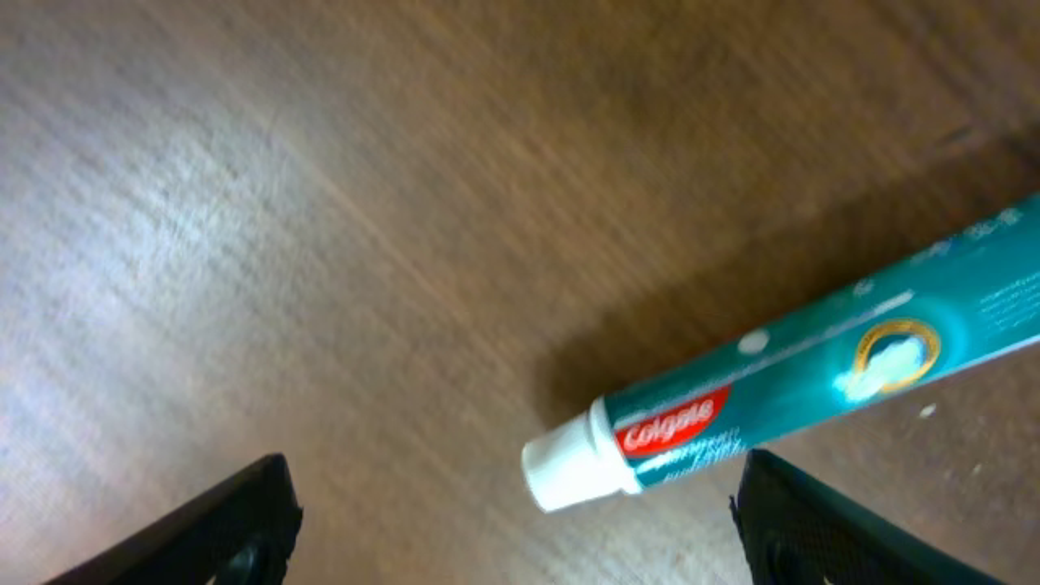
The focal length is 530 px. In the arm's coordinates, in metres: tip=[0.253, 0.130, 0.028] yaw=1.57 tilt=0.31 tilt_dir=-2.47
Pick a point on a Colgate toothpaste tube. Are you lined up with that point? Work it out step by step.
Colgate toothpaste tube: pixel (940, 314)
Going straight down, the gripper lands at: (548, 394)
Error right in the picture ≈ 0.075 m
Error up in the picture ≈ 0.030 m
Picture right, in the arm's axes = (cos(yaw), sin(yaw)) = (cos(1.57), sin(1.57)) = (0.001, 1.000)
Picture up, in the arm's axes = (-sin(yaw), cos(yaw)) = (-1.000, 0.001)
Move = error right · picture right + error up · picture up = 0.075 · (0.001, 1.000) + 0.030 · (-1.000, 0.001) = (-0.030, 0.075) m
New position = tip + move = (0.253, 0.130) + (-0.030, 0.075) = (0.223, 0.205) m
Length of the move = √((-0.030)² + 0.075²) = 0.081 m
Lined up (within 0.02 m)? 0.081 ≥ 0.02, so no
